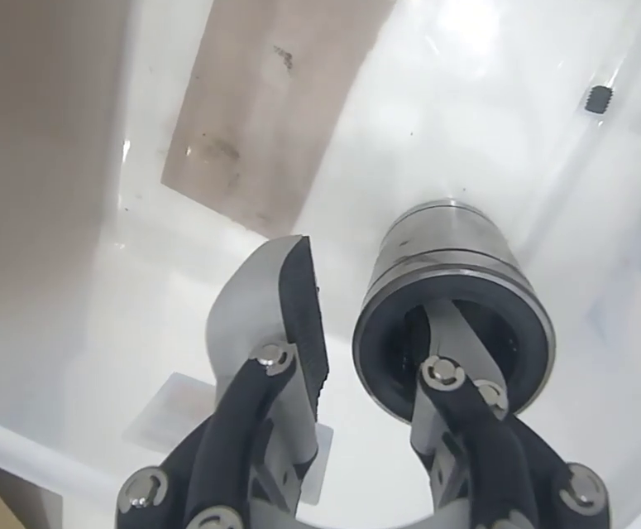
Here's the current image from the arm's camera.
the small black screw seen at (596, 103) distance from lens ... 12.5 centimeters
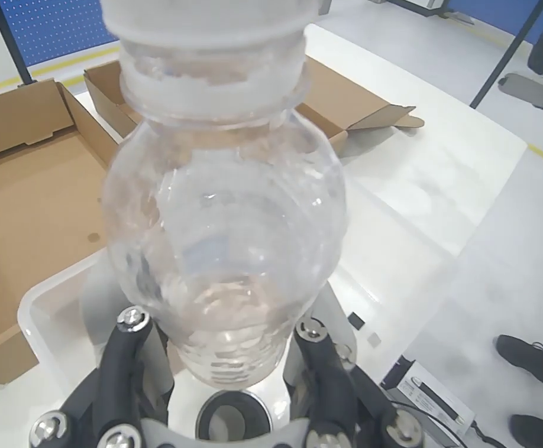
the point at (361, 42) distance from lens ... 291.2 centimeters
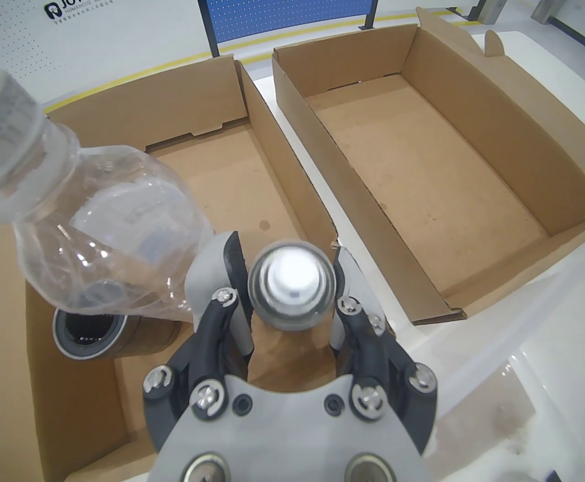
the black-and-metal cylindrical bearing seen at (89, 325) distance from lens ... 13.3 centimeters
